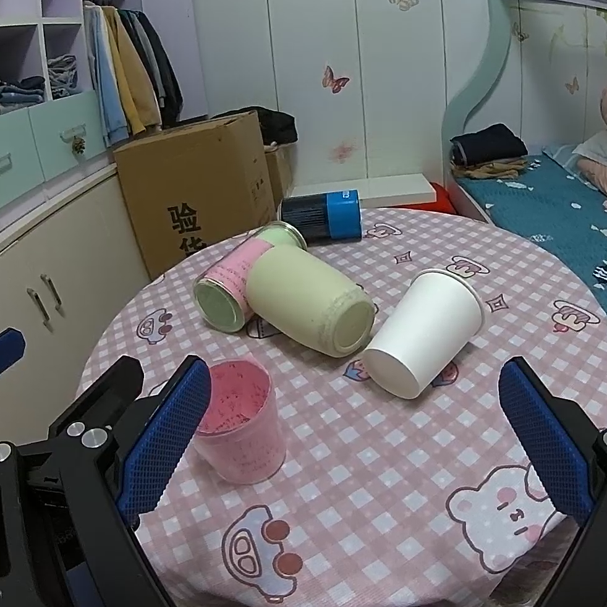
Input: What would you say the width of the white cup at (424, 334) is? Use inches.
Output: Around 2.3 inches, I'd say.
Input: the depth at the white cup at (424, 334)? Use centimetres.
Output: Roughly 26.7 centimetres.
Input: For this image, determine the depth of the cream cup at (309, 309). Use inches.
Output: 12.0 inches from the camera.
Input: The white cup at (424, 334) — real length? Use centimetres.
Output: Somewhere around 10.4 centimetres.
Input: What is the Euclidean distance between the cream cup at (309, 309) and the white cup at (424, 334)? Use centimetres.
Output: Roughly 9.4 centimetres in a straight line.
